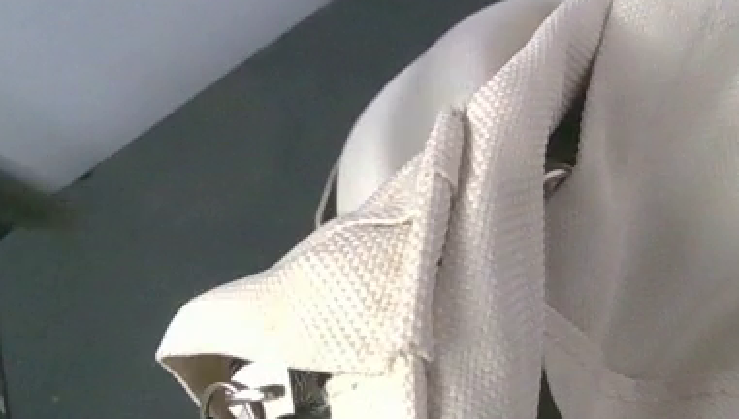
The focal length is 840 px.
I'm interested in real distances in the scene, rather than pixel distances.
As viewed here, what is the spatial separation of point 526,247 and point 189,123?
0.534 m

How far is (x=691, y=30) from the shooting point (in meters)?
0.125

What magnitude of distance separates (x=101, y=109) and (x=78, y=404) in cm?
26.4

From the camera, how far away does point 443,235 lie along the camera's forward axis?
81 millimetres

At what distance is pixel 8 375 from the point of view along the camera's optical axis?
51.0 centimetres

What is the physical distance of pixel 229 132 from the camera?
0.566 metres

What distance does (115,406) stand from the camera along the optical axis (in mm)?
451

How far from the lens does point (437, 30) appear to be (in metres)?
0.536

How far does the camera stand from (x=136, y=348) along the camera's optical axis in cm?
47.4

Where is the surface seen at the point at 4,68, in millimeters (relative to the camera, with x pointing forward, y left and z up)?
(610, 254, 98)

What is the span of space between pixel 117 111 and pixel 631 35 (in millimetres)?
585

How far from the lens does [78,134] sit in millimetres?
659

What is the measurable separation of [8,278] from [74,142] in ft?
0.431

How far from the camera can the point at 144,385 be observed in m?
0.451

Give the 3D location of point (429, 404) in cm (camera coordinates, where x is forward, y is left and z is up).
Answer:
(7.5, -0.6, -1.8)

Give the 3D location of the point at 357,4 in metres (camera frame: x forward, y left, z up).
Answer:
(0.594, 0.007, 0.142)
